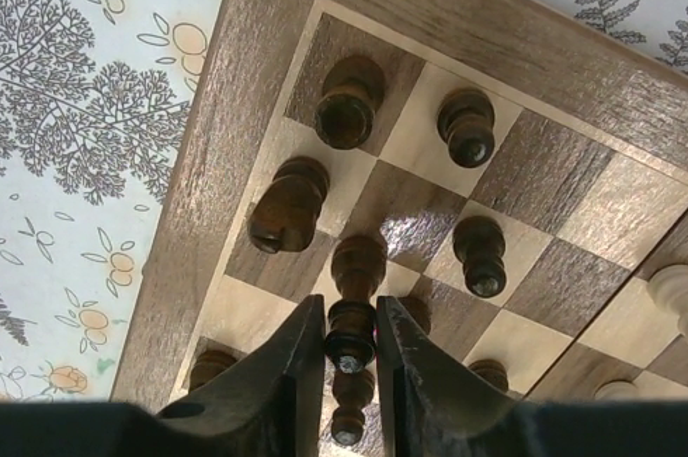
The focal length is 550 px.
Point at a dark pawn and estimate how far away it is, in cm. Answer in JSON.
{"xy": [478, 234], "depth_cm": 16.1}
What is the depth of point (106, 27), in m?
0.173
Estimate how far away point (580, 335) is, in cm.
18.6
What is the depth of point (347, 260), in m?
0.166
